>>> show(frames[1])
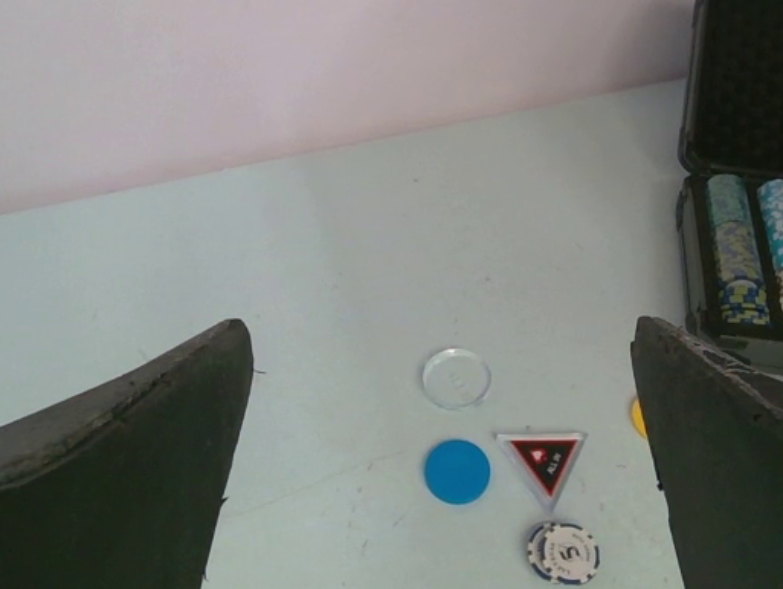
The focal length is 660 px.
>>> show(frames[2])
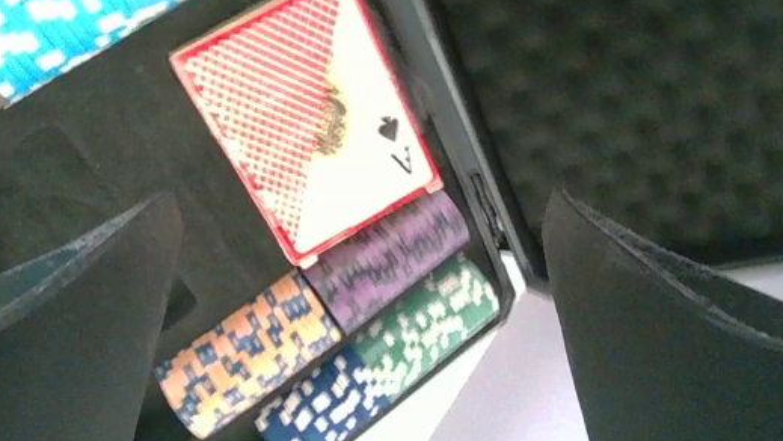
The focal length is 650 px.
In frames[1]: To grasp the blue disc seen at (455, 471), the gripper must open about 2 inches.
